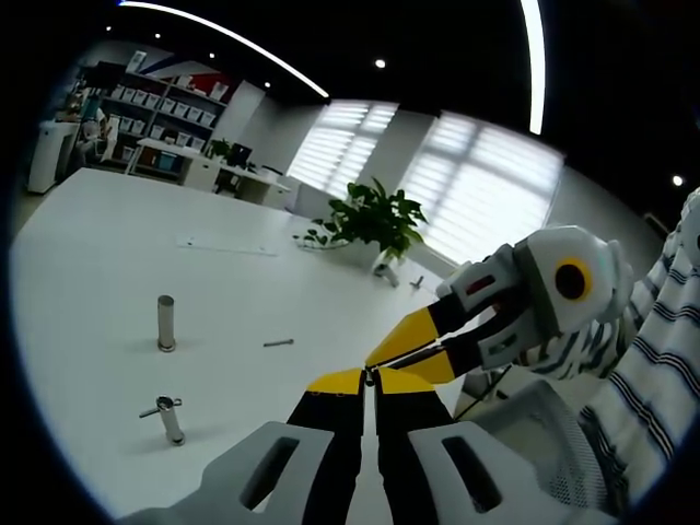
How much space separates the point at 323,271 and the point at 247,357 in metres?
0.44

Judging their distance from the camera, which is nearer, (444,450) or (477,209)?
(444,450)

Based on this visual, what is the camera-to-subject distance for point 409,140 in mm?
2681

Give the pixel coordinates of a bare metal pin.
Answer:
(167, 322)

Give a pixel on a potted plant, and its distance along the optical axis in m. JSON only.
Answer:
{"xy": [372, 219], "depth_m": 0.891}

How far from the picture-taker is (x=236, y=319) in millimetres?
300

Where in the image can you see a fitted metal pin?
[171,422]

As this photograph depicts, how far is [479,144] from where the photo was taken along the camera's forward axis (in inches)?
87.80

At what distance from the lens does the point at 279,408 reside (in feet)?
0.68

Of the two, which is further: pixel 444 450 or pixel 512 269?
pixel 512 269

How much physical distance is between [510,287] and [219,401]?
0.913 feet

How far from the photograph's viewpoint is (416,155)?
261.6 centimetres

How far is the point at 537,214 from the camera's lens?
189.4 cm

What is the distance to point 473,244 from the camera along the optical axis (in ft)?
7.45

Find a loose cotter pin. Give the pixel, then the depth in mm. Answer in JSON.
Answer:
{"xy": [278, 343], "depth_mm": 305}

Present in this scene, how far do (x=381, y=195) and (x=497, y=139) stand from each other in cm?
225.2

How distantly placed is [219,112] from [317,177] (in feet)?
9.68

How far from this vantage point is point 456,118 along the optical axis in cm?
237.7

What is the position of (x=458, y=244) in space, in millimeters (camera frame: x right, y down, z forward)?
(1001, -247, 2346)

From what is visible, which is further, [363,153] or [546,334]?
[363,153]

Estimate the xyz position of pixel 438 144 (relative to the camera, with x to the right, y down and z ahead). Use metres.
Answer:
(0.904, -1.528, 2.511)
